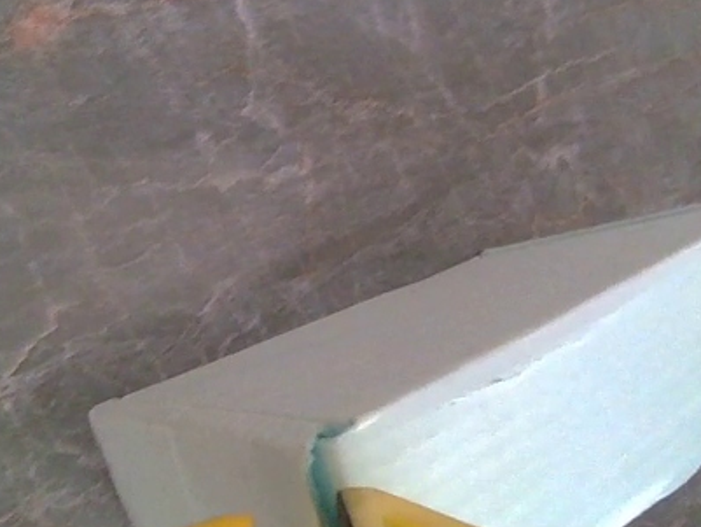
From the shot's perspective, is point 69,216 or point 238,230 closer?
point 69,216

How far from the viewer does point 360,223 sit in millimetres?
226

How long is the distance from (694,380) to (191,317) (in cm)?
12.1

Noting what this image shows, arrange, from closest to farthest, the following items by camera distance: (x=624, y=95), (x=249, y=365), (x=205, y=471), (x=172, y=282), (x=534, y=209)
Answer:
(x=205, y=471)
(x=249, y=365)
(x=172, y=282)
(x=534, y=209)
(x=624, y=95)

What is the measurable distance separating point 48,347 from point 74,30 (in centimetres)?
8.2

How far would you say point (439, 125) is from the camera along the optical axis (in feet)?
0.824

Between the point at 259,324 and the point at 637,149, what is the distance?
0.702ft

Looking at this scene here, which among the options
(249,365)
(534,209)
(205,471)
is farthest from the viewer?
(534,209)

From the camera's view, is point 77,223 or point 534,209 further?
point 534,209

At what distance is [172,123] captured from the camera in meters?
0.188

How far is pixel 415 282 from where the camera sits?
9.37 inches

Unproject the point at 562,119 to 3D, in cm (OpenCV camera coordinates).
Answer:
(8.7, -6.0, 29.5)

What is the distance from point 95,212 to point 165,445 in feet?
0.233

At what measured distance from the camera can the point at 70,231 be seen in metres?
0.169

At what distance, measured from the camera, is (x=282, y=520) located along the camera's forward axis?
0.099m

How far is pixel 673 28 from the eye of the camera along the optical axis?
355mm

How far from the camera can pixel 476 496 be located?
106 mm

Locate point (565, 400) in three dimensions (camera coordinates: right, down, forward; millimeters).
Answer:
(36, 23, 119)

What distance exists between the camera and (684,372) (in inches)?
5.52

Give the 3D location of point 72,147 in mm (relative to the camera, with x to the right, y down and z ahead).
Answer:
(-71, -30, 171)

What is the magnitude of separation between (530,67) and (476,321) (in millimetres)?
178

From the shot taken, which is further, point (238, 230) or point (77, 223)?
point (238, 230)
